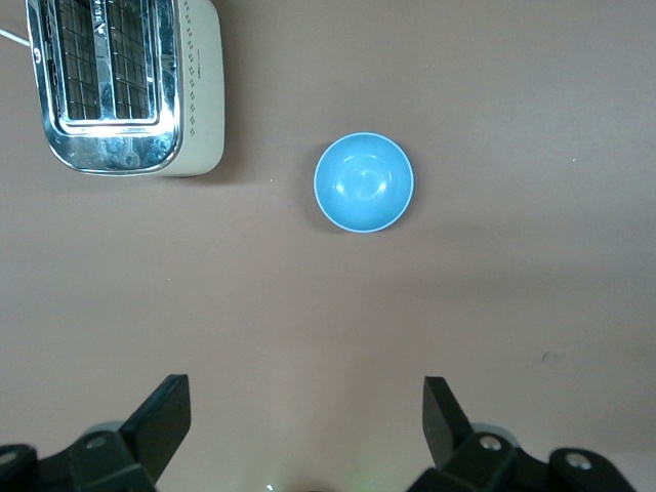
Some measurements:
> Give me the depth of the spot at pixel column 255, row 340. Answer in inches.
25.2 in
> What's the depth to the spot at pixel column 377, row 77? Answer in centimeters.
57.0 cm
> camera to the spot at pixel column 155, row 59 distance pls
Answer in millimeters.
416 mm
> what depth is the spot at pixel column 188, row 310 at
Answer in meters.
0.636 m
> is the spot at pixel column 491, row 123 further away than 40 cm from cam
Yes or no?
yes
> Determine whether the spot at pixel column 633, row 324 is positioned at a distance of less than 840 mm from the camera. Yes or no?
yes
